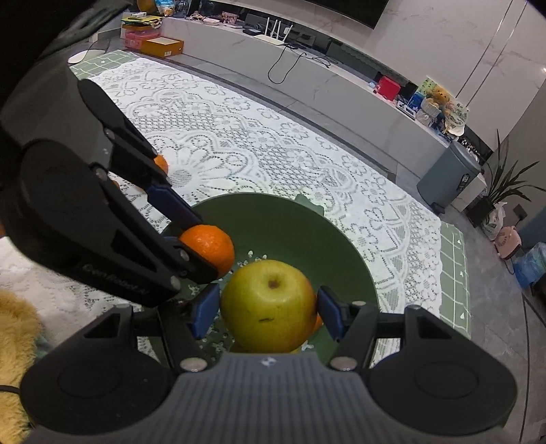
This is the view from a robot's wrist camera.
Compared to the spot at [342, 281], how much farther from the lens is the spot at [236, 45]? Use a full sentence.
With the spot at [342, 281] set to zero depth, the spot at [236, 45] sits at 48.1 in.
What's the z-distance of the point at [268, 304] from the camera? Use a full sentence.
The point at [268, 304] lies at roughly 5.0 in from the camera.
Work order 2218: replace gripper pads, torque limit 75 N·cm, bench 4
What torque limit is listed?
75 N·cm
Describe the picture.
Black gripper fingers hold a round yellow-orange fruit over a dark green bowl containing other items, on a table with a patterned white cloth.
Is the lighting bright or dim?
The scene is brightly and fairly evenly lit.
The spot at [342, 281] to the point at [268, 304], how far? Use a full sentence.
The Euclidean distance from the spot at [342, 281] to the point at [268, 304] measures 5.7 in.
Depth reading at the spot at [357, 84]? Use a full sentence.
In this image, the depth of the spot at [357, 84] is roughly 53.2 in.
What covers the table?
A white cloth with a grey leafy pattern and a green border covers it.
